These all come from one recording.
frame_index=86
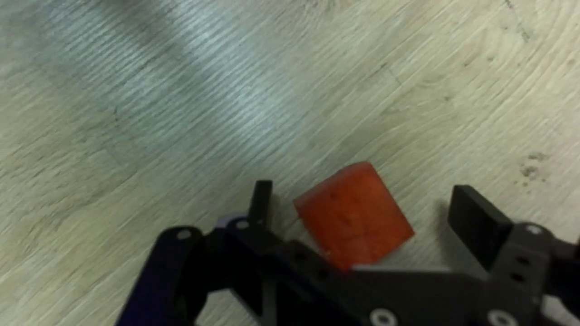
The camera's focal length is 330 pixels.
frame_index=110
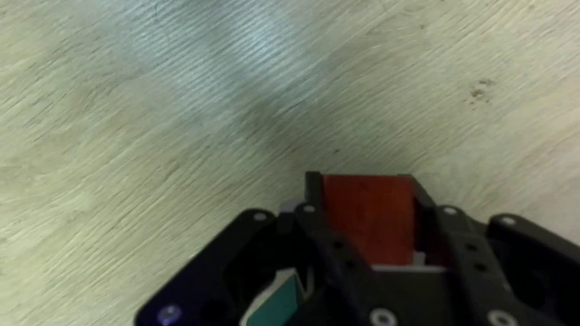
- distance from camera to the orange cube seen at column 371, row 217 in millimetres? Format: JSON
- {"result_mm": 145}
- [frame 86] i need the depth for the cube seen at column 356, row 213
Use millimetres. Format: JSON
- {"result_mm": 155}
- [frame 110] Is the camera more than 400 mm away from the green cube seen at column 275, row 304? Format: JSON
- {"result": false}
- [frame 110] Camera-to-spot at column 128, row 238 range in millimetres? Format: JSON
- {"result_mm": 238}
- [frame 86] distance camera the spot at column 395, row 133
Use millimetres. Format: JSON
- {"result_mm": 188}
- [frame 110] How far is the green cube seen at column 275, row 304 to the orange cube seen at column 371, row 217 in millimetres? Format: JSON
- {"result_mm": 134}
